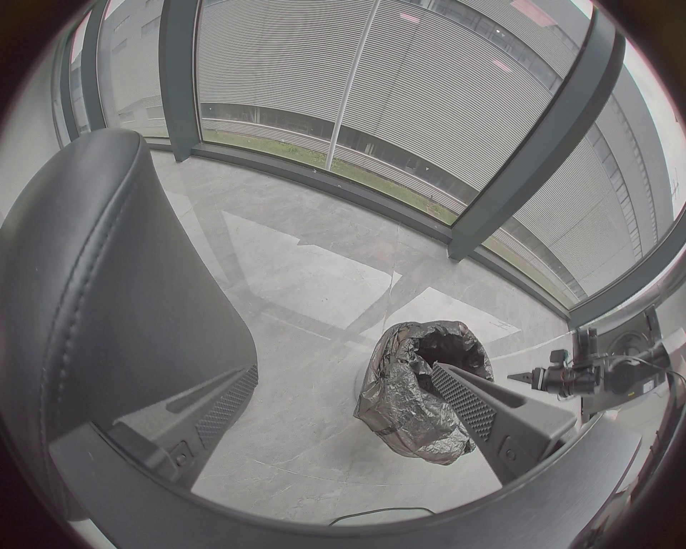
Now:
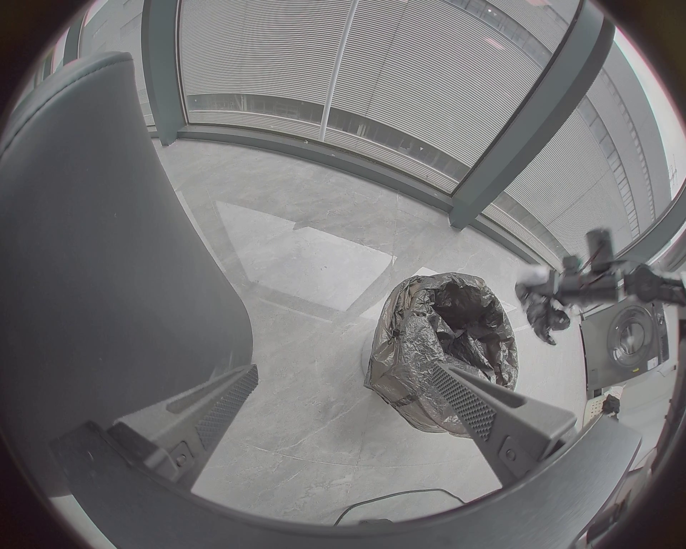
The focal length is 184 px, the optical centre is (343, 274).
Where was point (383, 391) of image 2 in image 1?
[368, 421]
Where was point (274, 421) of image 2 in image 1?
[272, 438]
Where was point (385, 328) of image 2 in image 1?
[374, 369]
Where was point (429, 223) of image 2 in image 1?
[428, 255]
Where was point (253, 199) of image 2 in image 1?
[261, 228]
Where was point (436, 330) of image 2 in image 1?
[418, 373]
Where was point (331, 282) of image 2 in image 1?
[331, 314]
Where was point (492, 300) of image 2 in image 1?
[474, 345]
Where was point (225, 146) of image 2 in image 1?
[237, 168]
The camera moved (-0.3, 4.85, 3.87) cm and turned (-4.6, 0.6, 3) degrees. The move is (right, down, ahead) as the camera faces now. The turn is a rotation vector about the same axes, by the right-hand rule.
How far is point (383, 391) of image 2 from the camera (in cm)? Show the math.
In image 1: (368, 421)
Lens distortion: too large to triangulate
Estimated depth ≈ 18.2 cm
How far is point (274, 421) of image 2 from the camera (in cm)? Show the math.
In image 1: (272, 438)
Lens distortion: too large to triangulate
Estimated depth ≈ 29.1 cm
